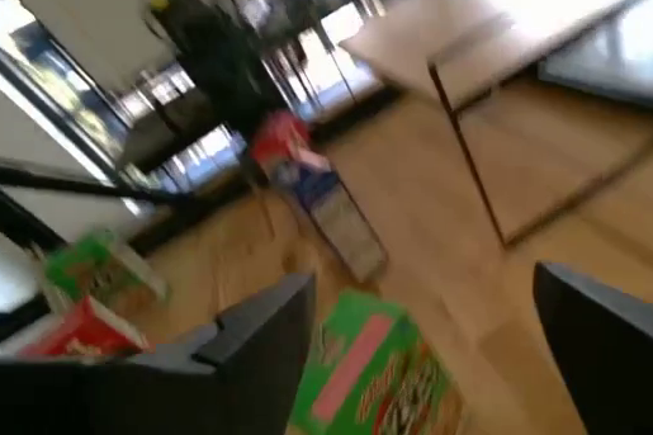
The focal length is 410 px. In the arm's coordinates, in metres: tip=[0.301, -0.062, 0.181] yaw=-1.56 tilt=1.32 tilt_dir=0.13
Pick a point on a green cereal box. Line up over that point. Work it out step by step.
Green cereal box: at (377, 389)
Going straight down, the gripper lands: below the picture
Offset right in the picture ≈ -0.058 m
Offset up in the picture ≈ 0.027 m
Picture right, in the arm's axes = (cos(yaw), sin(yaw)) = (cos(-1.56), sin(-1.56)) = (0.011, -1.000)
Picture up, in the arm's axes = (-sin(yaw), cos(yaw)) = (1.000, 0.011)
Move = offset right · picture right + offset up · picture up = -0.058 · (0.011, -1.000) + 0.027 · (1.000, 0.011) = (0.026, 0.058) m
Goal = tip + move = (0.301, -0.062) + (0.026, 0.058) = (0.327, -0.004) m
Length of the move = √(0.026² + 0.058²) = 0.064 m
Lined up already (within 0.02 m)? 0.064 ≥ 0.02, so no
